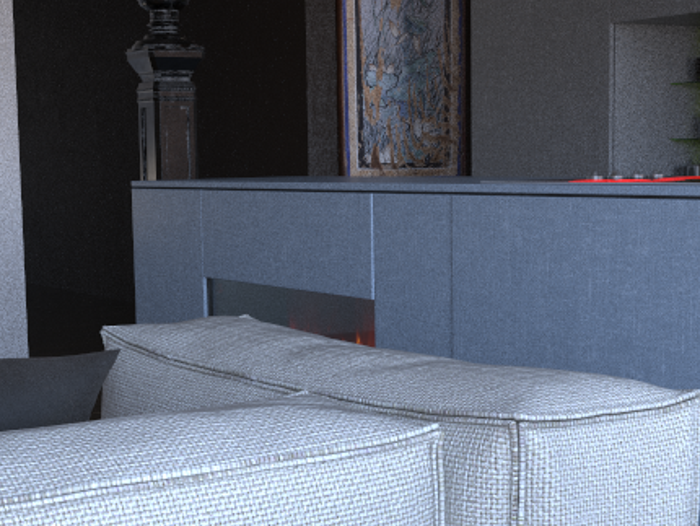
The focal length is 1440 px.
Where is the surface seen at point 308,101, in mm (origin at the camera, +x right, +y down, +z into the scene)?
(-210, -801, 7265)

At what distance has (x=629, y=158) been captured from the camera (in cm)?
607

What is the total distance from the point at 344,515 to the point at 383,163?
6202mm

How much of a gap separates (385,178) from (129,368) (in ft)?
6.49

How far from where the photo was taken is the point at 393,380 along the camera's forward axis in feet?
5.36

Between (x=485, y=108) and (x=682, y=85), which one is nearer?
(x=682, y=85)

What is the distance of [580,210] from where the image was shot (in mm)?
2733

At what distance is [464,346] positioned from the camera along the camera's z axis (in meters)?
3.06

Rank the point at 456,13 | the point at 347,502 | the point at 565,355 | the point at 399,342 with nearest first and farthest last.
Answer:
the point at 347,502, the point at 565,355, the point at 399,342, the point at 456,13

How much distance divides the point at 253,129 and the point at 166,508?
260 inches

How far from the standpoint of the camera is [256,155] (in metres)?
7.74

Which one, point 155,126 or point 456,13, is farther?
point 456,13

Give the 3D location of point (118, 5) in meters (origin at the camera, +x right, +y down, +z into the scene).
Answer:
(-1.46, -1.62, 9.17)

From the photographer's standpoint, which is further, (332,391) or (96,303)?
(96,303)

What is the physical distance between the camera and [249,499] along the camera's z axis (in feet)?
4.12

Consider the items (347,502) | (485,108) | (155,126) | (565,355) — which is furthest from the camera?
(485,108)

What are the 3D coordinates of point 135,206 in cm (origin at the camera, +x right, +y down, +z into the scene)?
(-66, -18, 446)

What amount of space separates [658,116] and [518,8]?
2.68 feet

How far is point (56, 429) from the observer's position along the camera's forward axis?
1.31 m

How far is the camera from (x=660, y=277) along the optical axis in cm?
256

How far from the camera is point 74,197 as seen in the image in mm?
10003

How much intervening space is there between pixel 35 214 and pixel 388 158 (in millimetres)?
4094

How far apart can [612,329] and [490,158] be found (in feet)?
13.3
